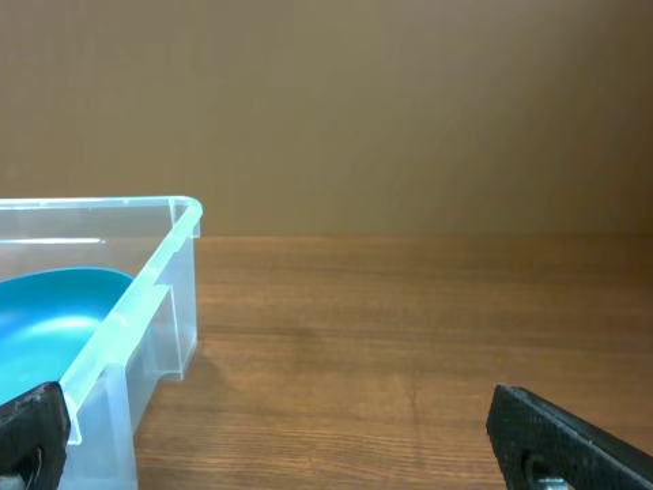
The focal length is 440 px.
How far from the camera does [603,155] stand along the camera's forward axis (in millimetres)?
593

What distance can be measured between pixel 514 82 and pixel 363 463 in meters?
0.471

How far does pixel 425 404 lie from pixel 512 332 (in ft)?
0.458

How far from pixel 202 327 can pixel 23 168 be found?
0.394 m

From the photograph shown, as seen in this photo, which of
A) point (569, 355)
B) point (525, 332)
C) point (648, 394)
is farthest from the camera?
point (525, 332)

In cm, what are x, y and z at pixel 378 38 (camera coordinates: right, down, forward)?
(6.1, -24.3, 52.5)

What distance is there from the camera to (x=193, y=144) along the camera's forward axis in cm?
57.9

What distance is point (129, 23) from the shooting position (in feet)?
1.681

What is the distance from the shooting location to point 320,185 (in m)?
0.605

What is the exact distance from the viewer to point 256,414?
0.338 meters

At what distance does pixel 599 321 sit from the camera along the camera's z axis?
17.96 inches

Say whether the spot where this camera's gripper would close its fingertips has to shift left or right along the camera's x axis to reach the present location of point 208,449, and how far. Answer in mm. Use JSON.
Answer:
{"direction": "left", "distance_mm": 76}

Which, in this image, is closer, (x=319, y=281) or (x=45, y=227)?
(x=45, y=227)

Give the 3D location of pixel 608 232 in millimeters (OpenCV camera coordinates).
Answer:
(389, -18, 640)

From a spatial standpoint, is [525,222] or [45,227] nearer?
[45,227]

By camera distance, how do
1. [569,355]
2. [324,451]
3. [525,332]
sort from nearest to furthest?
1. [324,451]
2. [569,355]
3. [525,332]

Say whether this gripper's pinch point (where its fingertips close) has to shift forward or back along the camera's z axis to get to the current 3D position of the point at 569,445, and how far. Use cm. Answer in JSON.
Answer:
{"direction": "back", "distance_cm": 2.0}

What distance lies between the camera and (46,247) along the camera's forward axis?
395mm

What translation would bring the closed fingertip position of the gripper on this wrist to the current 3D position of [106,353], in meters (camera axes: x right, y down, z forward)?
(-0.096, 0.017, 0.107)

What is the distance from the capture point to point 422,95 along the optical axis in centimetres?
55.5

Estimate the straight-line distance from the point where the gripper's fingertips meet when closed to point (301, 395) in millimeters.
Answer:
277

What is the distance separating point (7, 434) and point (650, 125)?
704 mm

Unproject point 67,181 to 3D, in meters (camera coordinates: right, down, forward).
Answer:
(-0.371, -0.091, 0.601)

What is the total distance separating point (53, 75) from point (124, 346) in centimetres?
48.7

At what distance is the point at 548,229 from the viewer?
0.638 metres

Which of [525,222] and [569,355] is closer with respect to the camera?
[569,355]

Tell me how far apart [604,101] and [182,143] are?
0.532 metres
